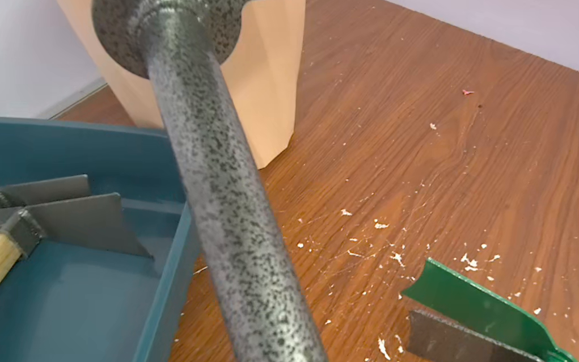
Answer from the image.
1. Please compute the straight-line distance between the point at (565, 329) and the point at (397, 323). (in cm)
14.2 cm.
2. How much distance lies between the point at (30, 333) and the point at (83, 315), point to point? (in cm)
3.8 cm.
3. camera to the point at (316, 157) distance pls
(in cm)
42.8 cm.
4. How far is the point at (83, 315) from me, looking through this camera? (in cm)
32.0 cm.
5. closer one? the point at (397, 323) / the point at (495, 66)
The point at (397, 323).
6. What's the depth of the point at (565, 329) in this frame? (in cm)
27.6 cm.
